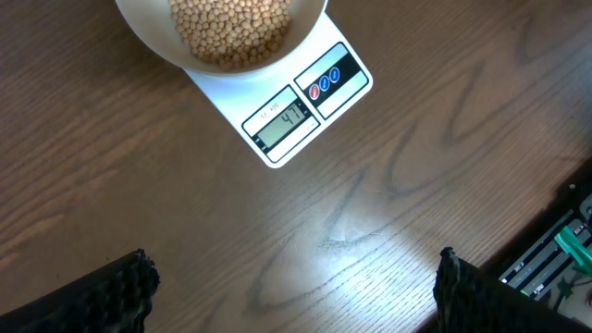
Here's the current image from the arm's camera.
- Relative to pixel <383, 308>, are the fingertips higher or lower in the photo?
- Higher
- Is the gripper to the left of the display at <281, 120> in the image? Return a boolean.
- False
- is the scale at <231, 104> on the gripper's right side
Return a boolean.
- False
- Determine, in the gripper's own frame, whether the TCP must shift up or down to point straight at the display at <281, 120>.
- Down
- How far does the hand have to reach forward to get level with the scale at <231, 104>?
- Around 23.4 cm
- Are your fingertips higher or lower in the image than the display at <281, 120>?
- Lower
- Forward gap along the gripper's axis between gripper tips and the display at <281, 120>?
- Around 23.7 cm
